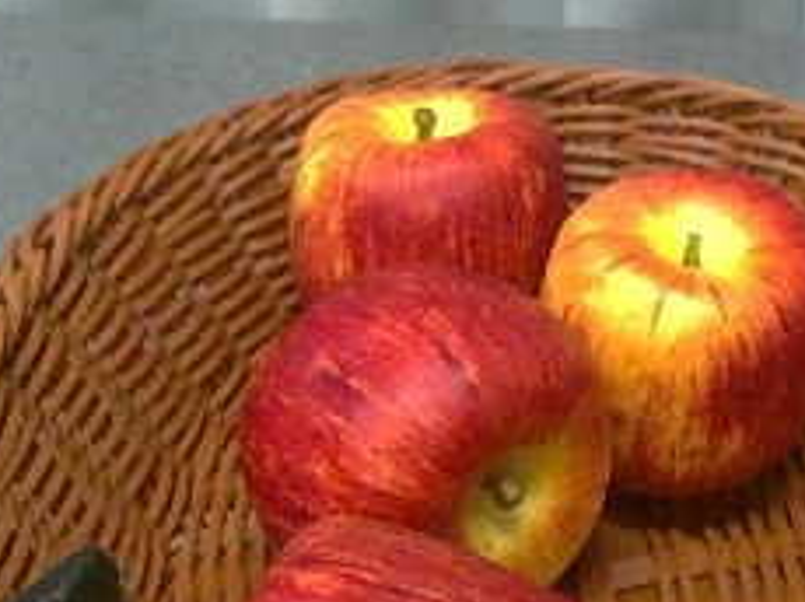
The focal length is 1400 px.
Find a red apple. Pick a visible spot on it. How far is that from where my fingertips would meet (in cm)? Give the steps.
Where the fingertips would meet: pixel (685, 563), depth ≈ 10.2 cm
Red apple: pixel (691, 274), depth ≈ 29.1 cm
Ahead = object depth - fingertip depth = 29.1 - 10.2 = 18.9 cm
Right of the fingertips ≈ 1.8 cm
Down from the fingertips ≈ -2.0 cm
Total distance = √(ahead² + right² + down²) = √(18.9² + 1.8² + (-2.0)²) = 19.1 cm
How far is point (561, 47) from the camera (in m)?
0.61
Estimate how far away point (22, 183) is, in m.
0.48
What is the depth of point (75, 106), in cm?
53.5
